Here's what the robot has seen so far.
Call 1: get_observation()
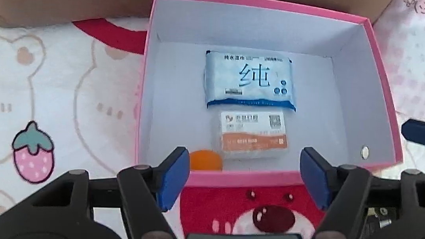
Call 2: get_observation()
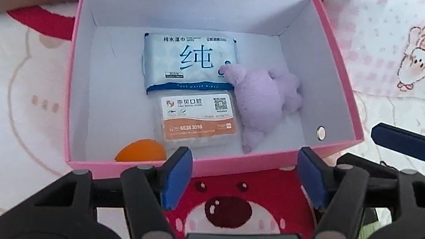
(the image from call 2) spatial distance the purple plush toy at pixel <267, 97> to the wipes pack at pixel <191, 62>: 10.1 cm
